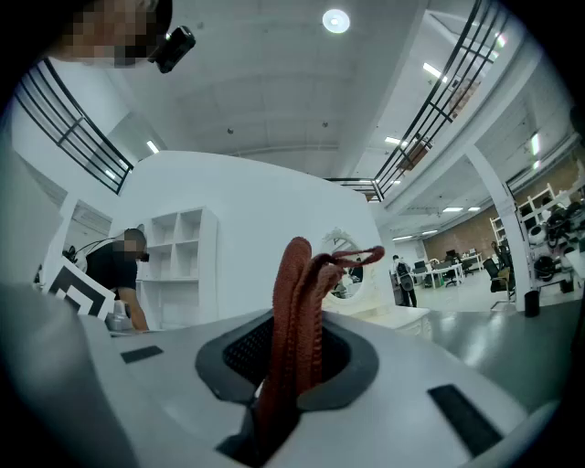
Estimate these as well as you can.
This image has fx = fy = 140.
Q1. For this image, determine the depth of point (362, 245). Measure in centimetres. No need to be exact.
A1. 127

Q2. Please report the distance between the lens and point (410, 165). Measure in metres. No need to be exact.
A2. 2.32

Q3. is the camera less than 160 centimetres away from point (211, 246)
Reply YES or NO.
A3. YES

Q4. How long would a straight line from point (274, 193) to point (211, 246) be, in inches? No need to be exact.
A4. 33

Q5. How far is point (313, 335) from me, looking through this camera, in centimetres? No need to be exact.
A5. 8

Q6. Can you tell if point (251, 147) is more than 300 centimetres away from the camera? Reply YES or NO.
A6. YES

